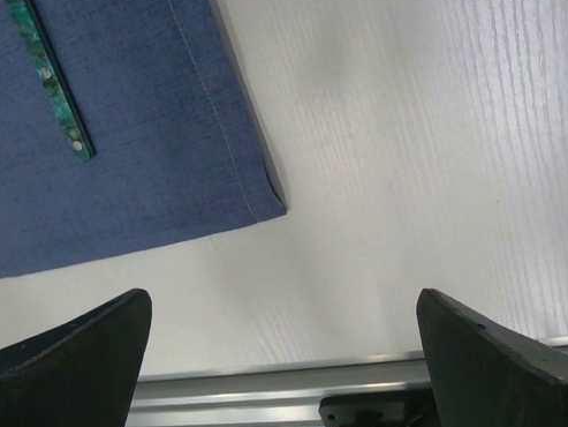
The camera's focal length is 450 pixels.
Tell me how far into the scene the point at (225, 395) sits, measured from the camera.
397mm
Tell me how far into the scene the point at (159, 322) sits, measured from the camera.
369mm
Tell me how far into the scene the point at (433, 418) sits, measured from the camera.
321mm
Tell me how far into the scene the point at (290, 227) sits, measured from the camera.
296mm
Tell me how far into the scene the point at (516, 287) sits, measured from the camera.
281mm
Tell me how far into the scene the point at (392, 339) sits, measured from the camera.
325mm
